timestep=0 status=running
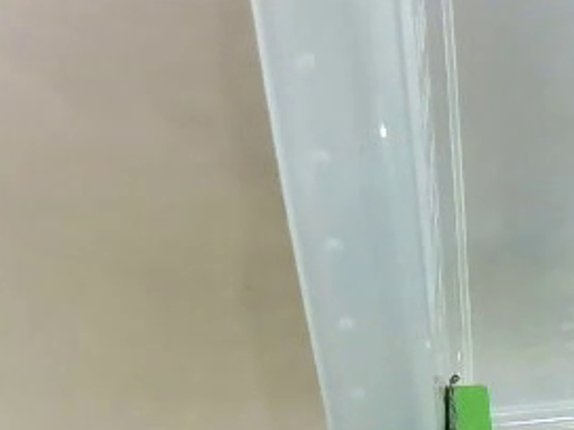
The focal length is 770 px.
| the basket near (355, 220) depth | 0.08 metres |
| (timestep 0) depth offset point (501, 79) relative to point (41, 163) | -0.03 metres |
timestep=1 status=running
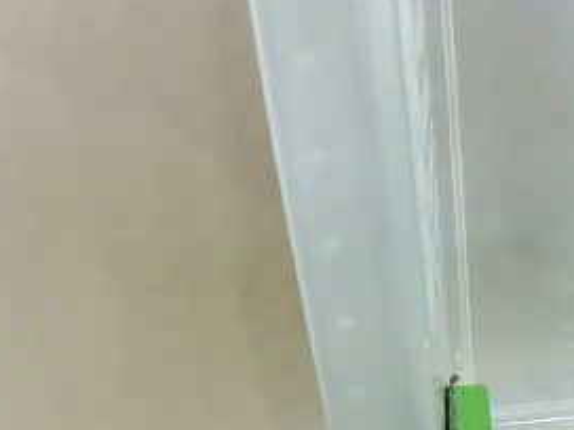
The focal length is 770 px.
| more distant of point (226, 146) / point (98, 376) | Point (98, 376) |
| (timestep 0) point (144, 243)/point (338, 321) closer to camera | Point (338, 321) |
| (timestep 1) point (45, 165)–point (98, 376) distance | 0.07 metres |
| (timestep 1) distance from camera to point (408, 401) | 0.09 metres |
